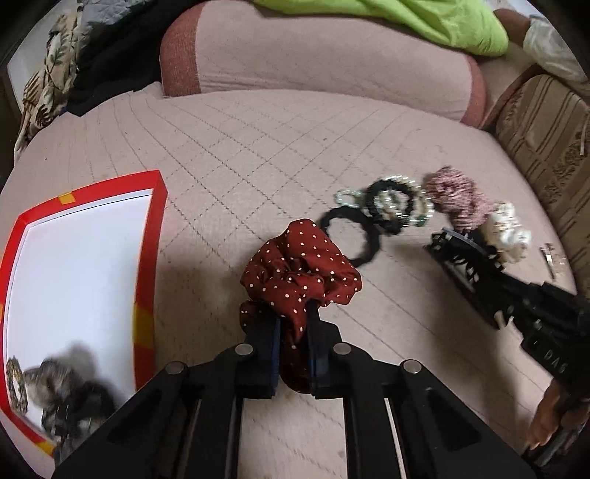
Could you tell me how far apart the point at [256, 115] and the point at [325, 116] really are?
3.8 inches

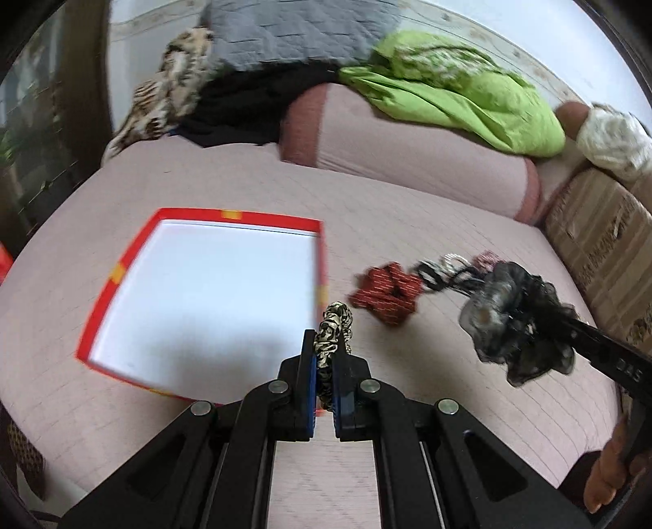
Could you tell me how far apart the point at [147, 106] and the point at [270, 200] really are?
22.3 inches

